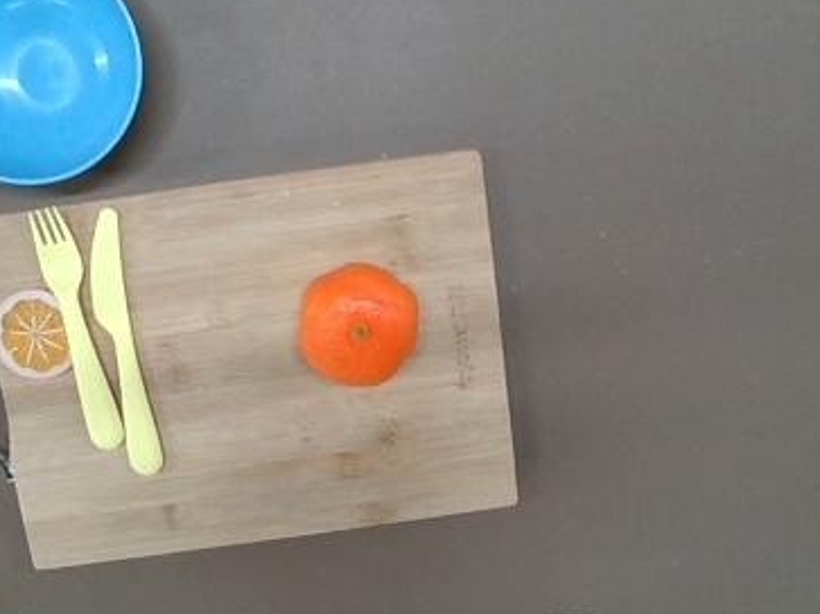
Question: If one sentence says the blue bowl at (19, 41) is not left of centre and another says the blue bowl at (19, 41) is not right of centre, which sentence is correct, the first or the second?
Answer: the second

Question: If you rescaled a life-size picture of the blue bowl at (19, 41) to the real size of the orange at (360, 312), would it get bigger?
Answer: no

